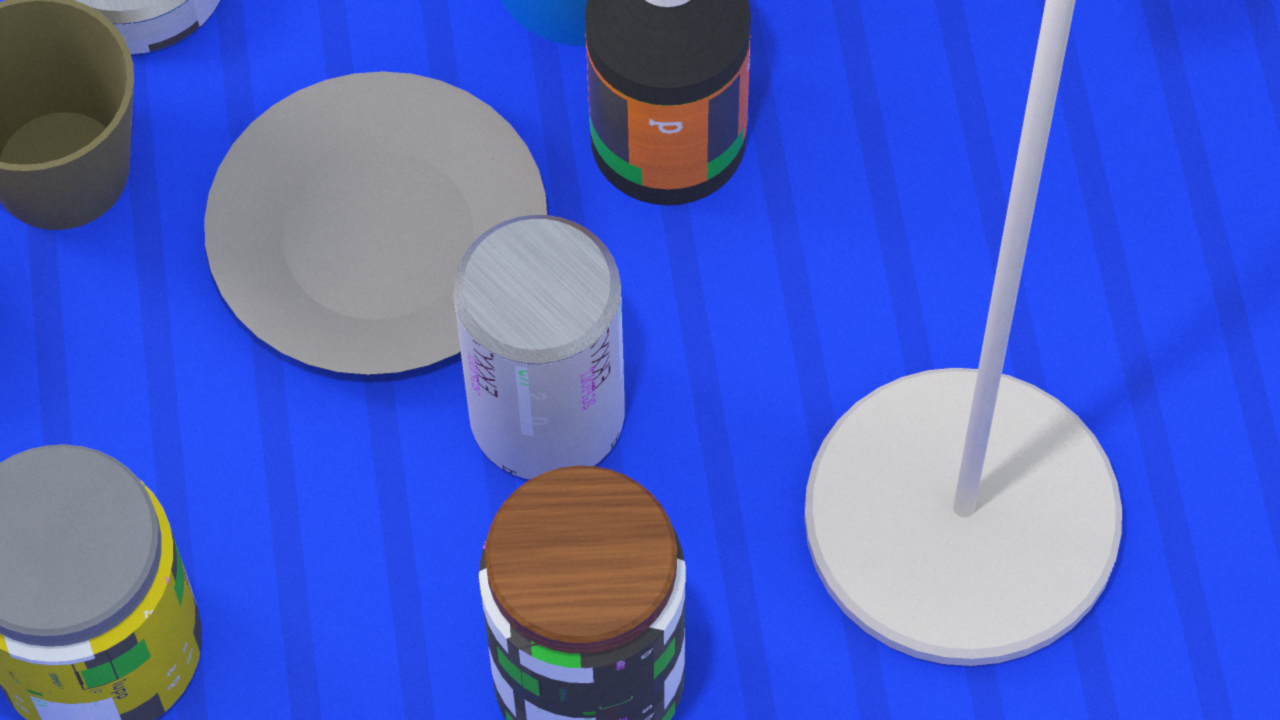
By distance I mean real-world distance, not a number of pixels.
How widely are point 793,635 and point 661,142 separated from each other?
0.216m

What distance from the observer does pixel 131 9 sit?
4.926 feet

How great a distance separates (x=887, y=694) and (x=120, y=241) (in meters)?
0.390

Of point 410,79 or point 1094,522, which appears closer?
point 1094,522

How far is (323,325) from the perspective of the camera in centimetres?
146.1

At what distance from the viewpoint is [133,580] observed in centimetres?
129.6

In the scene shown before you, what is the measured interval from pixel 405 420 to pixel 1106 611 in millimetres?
306

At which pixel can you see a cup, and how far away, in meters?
(62,112), 1.515 meters

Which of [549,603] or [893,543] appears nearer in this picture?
[549,603]

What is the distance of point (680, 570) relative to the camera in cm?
129.5

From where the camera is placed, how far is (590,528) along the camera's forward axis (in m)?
1.283

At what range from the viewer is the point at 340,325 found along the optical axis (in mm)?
1463

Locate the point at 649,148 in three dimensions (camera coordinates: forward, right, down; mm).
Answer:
(1452, 4, -90)

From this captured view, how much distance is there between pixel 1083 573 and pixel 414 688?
279mm

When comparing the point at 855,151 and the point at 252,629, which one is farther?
the point at 855,151

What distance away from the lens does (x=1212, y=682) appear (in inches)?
54.98

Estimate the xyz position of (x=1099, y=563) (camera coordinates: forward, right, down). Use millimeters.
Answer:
(1405, 189, 84)

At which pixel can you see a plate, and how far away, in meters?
[363,217], 1.490 meters

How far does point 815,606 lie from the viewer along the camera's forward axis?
55.62 inches
